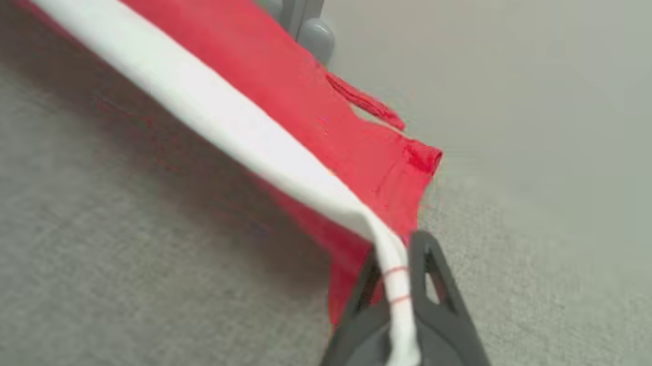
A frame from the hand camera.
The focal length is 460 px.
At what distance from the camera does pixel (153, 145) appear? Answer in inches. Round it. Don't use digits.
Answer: seven inches
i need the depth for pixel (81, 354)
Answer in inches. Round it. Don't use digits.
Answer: five inches
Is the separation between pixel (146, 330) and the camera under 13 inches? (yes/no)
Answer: yes
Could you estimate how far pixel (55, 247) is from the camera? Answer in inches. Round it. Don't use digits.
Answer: six inches
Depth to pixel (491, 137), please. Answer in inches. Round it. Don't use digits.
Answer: twenty inches
